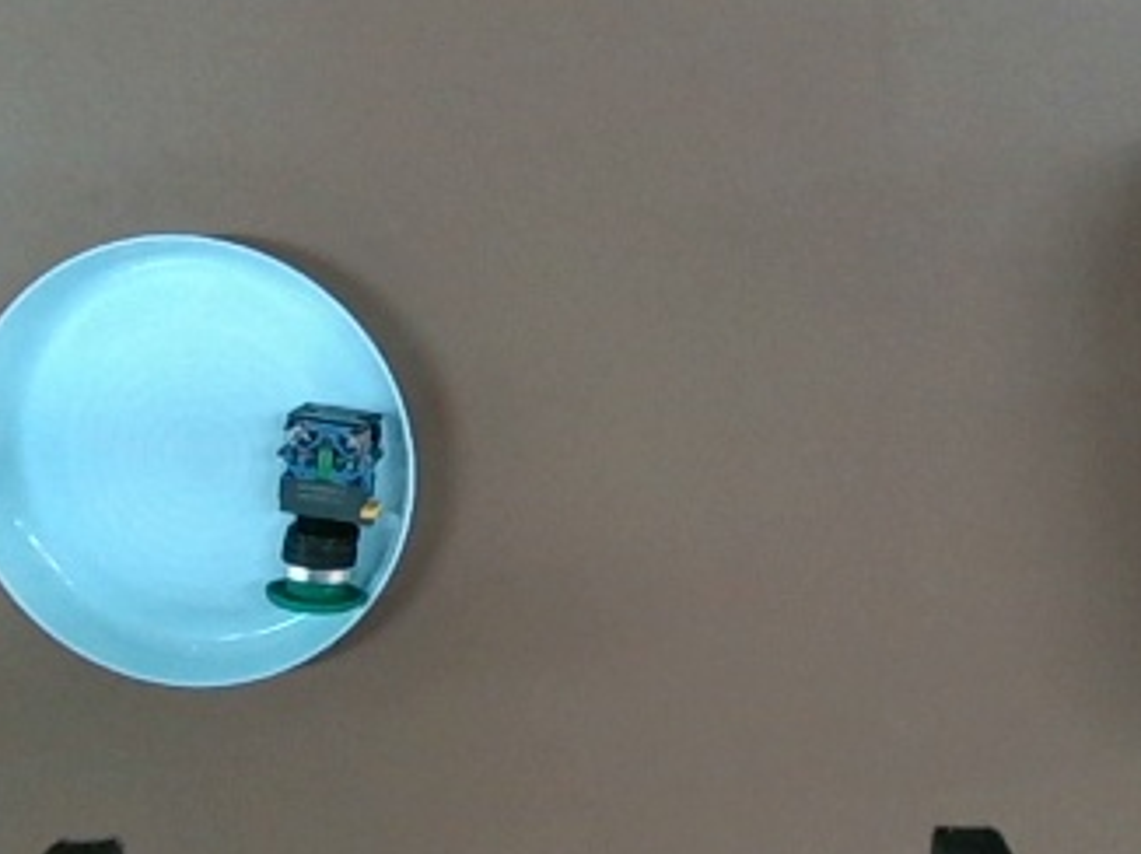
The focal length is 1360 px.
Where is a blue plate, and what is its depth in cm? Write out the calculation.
Pixel: (127, 400)
Endpoints: (21, 296), (351, 625)
Apparent size = √((351 - 21)² + (625 - 296)²) = 466 px
True size ≈ 18.4 cm
Distance from the camera = focal length × true size / apparent size = 1360 × 18.4 / 466 = 53.7 cm
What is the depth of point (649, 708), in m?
0.563
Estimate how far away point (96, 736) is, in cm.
57.6
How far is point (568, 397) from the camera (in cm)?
54.4
